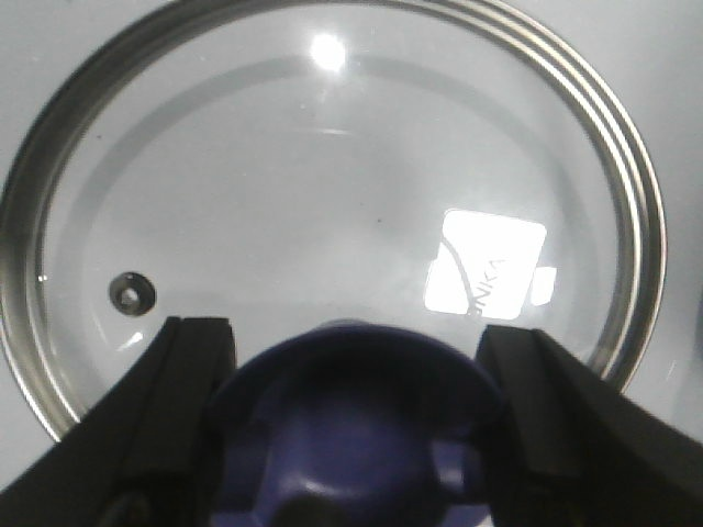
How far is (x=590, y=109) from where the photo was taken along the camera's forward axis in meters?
0.155

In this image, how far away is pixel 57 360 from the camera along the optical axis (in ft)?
0.540

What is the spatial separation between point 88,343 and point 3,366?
0.026 m

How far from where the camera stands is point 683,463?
68 mm

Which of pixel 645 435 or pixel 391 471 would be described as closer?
pixel 645 435

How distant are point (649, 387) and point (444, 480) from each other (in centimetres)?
12.7

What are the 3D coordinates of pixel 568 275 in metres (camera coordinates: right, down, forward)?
(0.069, 0.011, 0.173)

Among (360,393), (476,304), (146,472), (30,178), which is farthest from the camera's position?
(476,304)

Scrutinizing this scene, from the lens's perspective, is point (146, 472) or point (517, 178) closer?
point (146, 472)

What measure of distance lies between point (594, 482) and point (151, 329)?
0.426 feet

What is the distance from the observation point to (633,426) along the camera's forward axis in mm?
76

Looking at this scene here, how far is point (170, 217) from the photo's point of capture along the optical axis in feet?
0.505

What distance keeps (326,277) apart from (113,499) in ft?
0.331

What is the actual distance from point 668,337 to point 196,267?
0.511ft

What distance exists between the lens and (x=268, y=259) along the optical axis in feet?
0.528

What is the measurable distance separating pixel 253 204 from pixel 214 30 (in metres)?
0.047

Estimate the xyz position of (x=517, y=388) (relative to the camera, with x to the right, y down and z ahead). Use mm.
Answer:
(28, 25, 91)

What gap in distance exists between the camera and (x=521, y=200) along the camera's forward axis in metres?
0.163

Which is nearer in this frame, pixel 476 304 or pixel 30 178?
pixel 30 178

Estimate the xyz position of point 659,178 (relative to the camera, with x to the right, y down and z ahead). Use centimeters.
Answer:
(9.2, -1.8, 16.3)

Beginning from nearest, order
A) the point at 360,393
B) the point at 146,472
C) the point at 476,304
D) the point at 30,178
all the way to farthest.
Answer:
the point at 146,472 < the point at 360,393 < the point at 30,178 < the point at 476,304

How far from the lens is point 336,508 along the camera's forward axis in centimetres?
9.6

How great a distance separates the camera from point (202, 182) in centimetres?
15.1
